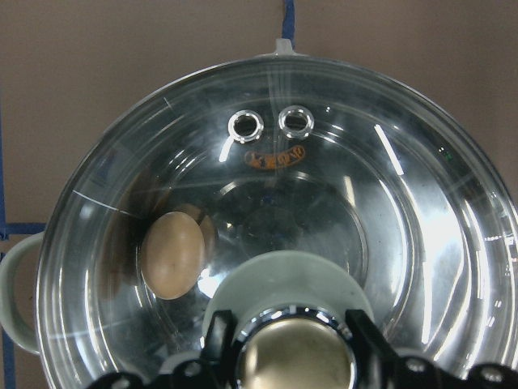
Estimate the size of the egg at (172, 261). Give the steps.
Actual span ≈ 5.6 cm
Endpoints: (172, 211), (172, 298)
Apparent span = 298 - 211 = 87 px
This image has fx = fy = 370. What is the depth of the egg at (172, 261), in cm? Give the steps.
Distance from the camera = focal length · actual span / apparent span = 370 · 5.6 / 87 = 23.8 cm
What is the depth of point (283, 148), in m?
0.25
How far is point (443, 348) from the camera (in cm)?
22.1
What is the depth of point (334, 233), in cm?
27.9
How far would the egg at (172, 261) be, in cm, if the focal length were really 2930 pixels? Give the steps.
Distance from the camera = focal length · actual span / apparent span = 2930 · 5.6 / 87 = 188.6 cm
